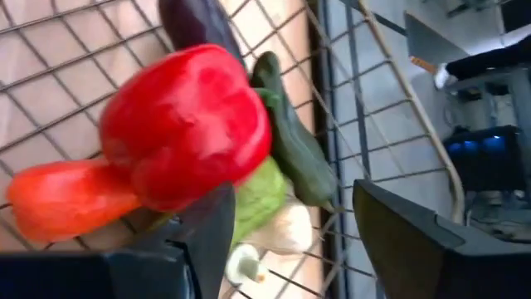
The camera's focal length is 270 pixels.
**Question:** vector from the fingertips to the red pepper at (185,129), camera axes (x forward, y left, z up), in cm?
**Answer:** (1.0, 4.6, 2.7)

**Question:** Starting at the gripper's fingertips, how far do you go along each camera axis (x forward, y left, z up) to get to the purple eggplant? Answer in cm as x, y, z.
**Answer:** (5.6, 5.4, 9.8)

